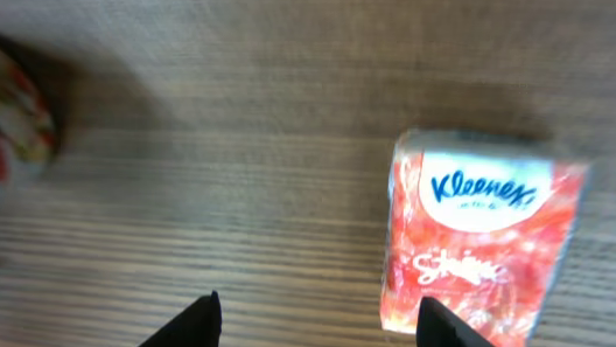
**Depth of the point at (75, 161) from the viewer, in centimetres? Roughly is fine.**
Roughly 17 centimetres

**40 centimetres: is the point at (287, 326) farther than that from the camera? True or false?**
False

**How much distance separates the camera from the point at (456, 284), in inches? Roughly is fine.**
Roughly 5 inches

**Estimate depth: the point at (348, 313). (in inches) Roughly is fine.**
Roughly 7 inches

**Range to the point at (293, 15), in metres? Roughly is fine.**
Roughly 0.13 metres

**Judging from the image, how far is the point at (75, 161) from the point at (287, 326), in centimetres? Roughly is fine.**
Roughly 12 centimetres

